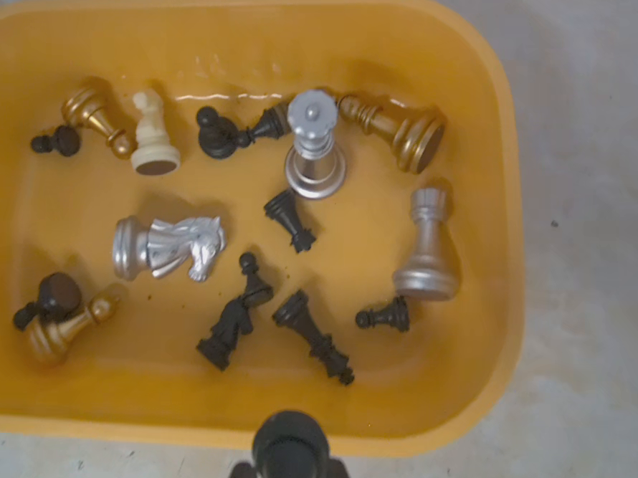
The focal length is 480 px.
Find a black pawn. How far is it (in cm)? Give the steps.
Position in the image: (281, 209)
Edges: (275, 196), (308, 249)
Span in the image = √((308 − 275)² + (249 − 196)²) = 62 px
True span ≈ 2.9 cm
Distance = focal length × true span / span in the image = 480 × 2.9 / 62 = 22.5 cm
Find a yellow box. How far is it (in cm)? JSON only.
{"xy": [4, 215], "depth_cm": 24.3}
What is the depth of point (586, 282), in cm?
23.0
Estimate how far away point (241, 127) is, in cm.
25.8
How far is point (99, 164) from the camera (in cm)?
26.0
